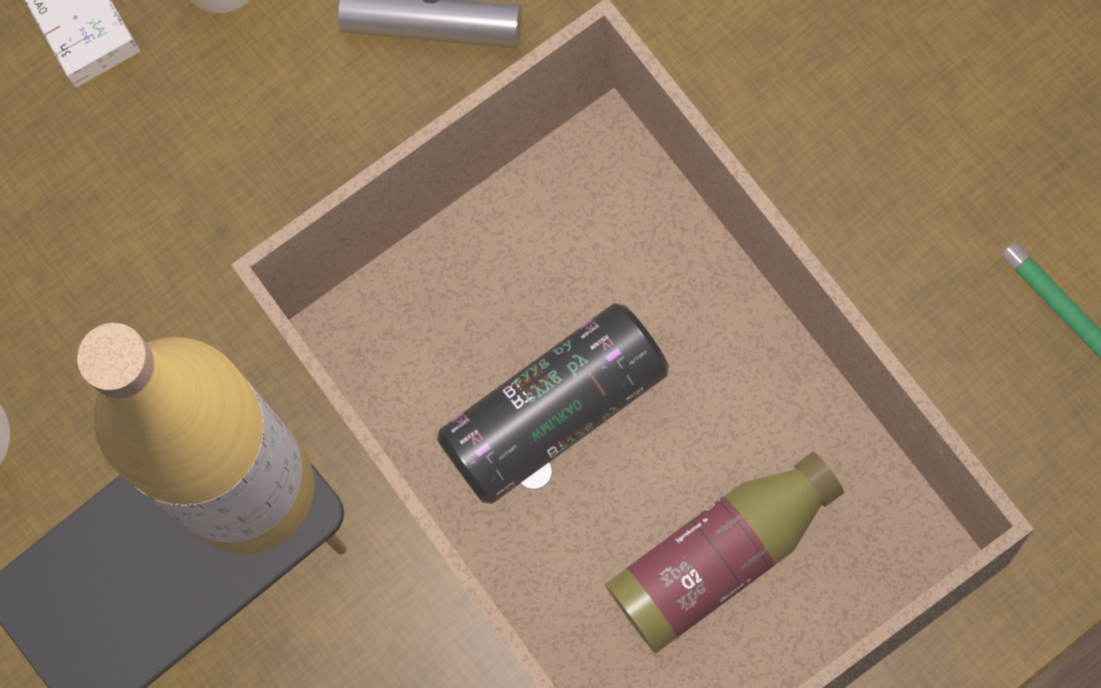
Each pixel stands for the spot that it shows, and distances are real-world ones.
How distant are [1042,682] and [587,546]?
28.04 inches

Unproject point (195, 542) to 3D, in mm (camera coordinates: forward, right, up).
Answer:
(1329, -197, -110)

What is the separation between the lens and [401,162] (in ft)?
4.41

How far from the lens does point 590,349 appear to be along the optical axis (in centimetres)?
137.4

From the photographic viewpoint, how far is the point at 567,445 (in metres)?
1.38

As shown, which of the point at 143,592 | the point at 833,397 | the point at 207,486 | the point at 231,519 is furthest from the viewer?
the point at 833,397

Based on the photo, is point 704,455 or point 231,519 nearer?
point 231,519

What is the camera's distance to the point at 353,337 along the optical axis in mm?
1440

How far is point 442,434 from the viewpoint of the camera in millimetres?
1376

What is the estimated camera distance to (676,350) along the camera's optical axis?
142.4 cm

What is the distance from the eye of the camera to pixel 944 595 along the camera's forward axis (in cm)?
126.0

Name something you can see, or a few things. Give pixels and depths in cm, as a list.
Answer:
- bottle (722,550): 134.3 cm

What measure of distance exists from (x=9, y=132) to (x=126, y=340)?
491 mm

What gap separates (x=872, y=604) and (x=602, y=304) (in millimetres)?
238

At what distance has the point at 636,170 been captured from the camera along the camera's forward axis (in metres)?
1.45

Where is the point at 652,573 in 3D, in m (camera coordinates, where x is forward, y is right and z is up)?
(1.345, 0.057, -0.129)

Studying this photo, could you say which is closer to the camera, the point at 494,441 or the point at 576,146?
the point at 494,441

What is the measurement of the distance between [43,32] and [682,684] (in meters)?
0.56
